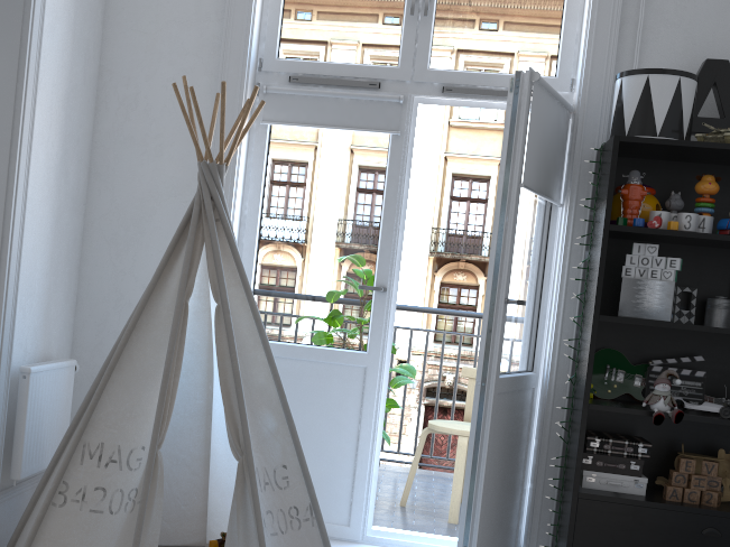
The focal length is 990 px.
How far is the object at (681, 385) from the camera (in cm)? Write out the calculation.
Opposite edges: (645, 379), (705, 379)
Real span ≈ 21.4 cm
Apparent span = 705 − 645 = 60 px
Distance from the camera = focal length × real span / apparent span = 990 × 21.4 / 60 = 353.1 cm
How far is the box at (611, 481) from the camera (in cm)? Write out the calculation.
Opposite edges: (582, 479), (646, 486)
Real span ≈ 23.0 cm
Apparent span = √((646 − 582)² + (486 − 479)²) = 64 px
Distance from the camera = focal length × real span / apparent span = 990 × 23.0 / 64 = 355.8 cm
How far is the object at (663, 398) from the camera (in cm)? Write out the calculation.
Opposite edges: (661, 372), (661, 424)
Real span ≈ 17.4 cm
Apparent span = 424 − 372 = 52 px
Distance from the camera = focal length × real span / apparent span = 990 × 17.4 / 52 = 331.3 cm
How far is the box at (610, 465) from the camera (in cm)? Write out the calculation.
Opposite edges: (581, 460), (643, 467)
Real span ≈ 22.3 cm
Apparent span = √((643 − 581)² + (467 − 460)²) = 62 px
Distance from the camera = focal length × real span / apparent span = 990 × 22.3 / 62 = 356.1 cm
